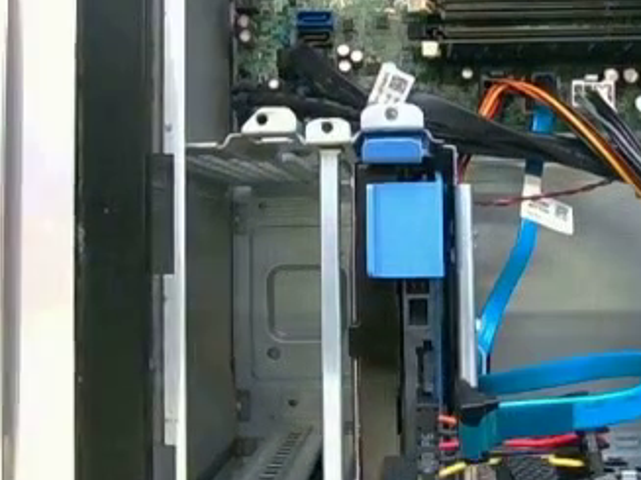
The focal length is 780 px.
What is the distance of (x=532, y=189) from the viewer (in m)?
0.30

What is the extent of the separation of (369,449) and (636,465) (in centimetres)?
17.6

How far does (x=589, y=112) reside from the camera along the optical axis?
305 mm

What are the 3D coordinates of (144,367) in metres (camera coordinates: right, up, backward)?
(-0.044, -0.032, -0.207)

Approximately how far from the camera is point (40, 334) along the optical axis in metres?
0.39

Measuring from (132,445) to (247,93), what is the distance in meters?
0.17

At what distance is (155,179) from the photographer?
20.9 centimetres

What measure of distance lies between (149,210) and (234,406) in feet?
0.57

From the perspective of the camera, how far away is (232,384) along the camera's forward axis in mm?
359

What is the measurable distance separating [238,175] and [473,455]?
0.16 m

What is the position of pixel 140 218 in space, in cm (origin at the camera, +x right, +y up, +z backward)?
(-4.5, 0.6, -20.5)

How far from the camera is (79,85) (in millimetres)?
207

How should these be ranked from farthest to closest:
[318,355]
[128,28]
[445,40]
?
[318,355], [445,40], [128,28]

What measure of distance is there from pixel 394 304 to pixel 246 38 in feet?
0.59

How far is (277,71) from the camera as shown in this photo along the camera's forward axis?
0.36 meters

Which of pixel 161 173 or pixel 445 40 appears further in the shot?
pixel 445 40

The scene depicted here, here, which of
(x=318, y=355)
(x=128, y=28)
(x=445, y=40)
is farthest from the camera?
(x=318, y=355)

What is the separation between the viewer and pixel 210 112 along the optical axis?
306 millimetres

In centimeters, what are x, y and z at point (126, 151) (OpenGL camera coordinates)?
(-4.9, 2.3, -20.5)

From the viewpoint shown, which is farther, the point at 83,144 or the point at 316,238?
the point at 316,238

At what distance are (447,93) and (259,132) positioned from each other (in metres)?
0.15

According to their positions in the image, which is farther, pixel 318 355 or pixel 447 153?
pixel 318 355

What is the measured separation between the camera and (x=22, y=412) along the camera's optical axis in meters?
0.39
